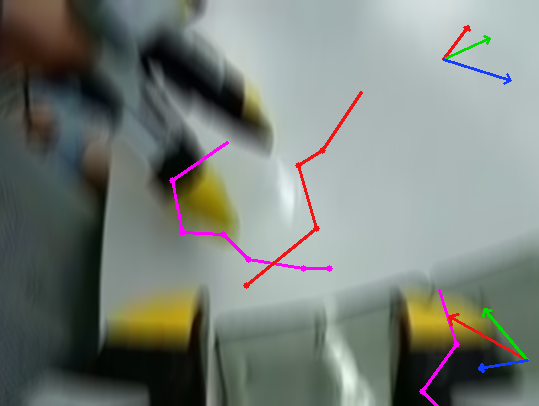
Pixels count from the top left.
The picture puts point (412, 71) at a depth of 42cm.
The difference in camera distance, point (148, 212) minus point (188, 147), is 8cm.
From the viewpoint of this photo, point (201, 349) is 9cm away.
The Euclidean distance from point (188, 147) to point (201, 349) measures 15cm.
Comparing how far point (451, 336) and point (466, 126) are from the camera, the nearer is point (451, 336).
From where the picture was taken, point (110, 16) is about 17cm away.
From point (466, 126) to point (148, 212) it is 31cm.
